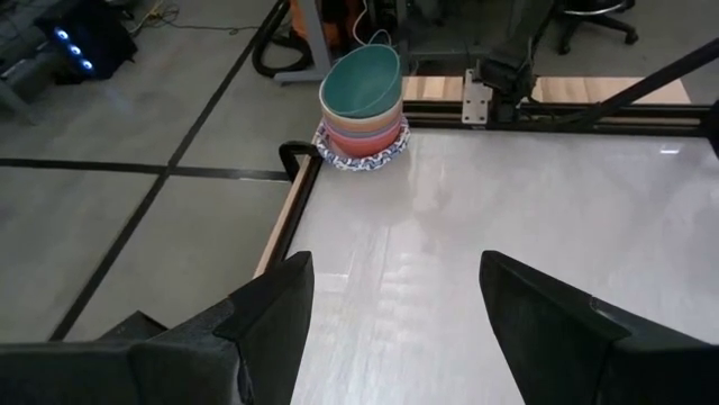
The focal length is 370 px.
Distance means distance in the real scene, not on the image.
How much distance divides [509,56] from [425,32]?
1.984 metres

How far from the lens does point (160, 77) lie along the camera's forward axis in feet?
9.797

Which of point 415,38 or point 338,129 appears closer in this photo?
point 338,129

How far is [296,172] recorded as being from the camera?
0.799 metres

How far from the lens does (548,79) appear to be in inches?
32.71

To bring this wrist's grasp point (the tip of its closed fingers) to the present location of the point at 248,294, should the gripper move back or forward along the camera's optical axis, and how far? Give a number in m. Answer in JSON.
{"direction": "back", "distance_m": 0.033}

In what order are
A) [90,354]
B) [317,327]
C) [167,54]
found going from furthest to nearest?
[167,54] → [317,327] → [90,354]

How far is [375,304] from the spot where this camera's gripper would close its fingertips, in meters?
0.473

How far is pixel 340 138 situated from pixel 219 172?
1.654m

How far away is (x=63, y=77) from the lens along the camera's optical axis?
310.3 centimetres

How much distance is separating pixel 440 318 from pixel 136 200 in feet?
6.967

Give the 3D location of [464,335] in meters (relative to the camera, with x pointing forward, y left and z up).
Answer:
(0.512, -0.144, -0.183)

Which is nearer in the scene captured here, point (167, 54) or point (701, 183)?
point (701, 183)

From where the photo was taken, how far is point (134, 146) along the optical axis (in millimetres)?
2433

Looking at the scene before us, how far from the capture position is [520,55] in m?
0.627

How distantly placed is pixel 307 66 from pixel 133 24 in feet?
7.790

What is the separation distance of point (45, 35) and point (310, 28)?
7.452ft

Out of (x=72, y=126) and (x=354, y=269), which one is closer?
(x=354, y=269)

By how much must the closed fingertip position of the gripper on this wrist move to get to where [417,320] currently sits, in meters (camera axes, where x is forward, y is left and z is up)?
(0.428, -0.070, -0.149)

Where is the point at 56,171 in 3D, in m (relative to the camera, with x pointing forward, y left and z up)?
(2.400, 2.043, 0.229)

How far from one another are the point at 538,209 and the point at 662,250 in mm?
180

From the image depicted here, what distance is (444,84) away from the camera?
861 millimetres

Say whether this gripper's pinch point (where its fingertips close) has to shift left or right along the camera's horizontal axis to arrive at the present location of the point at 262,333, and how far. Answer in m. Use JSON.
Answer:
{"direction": "left", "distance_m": 0.029}

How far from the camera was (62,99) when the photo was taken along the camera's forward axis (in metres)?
3.015

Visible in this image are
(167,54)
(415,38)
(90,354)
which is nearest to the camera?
(90,354)

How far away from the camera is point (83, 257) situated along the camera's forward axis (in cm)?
189.6

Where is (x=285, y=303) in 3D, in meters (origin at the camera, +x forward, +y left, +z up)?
(0.079, 0.017, -0.021)
